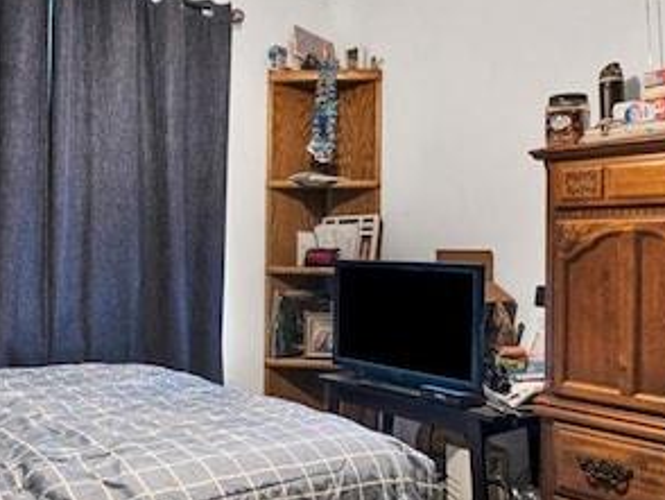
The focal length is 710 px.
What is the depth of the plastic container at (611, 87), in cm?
241.8
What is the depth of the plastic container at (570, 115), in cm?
238.1
